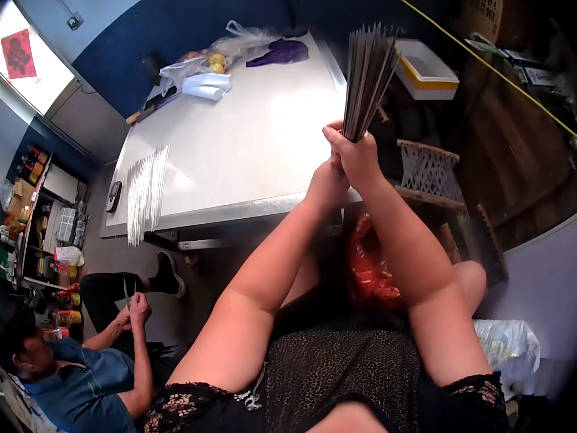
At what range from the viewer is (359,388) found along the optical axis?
0.196 meters

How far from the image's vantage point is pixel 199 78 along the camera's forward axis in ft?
2.075

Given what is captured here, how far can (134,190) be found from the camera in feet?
1.892

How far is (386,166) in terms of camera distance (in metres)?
1.048

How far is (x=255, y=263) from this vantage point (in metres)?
0.323

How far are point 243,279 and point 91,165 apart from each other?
2072mm

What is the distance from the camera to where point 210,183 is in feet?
1.703

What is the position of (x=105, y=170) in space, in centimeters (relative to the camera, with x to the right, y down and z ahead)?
(-162.7, -40.2, 145.3)

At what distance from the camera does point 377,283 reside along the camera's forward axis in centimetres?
58.4

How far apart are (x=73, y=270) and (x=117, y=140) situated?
1177mm

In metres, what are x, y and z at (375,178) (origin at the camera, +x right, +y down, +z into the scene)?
(0.129, -0.054, 0.307)

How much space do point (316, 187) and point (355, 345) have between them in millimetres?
266

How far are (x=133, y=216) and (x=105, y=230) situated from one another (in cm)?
17.4

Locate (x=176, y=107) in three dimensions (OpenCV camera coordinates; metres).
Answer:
(-0.409, -0.405, 0.674)

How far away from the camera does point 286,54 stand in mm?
629

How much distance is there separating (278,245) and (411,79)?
868 millimetres

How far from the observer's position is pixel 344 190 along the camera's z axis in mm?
388

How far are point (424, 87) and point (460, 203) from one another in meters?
0.481
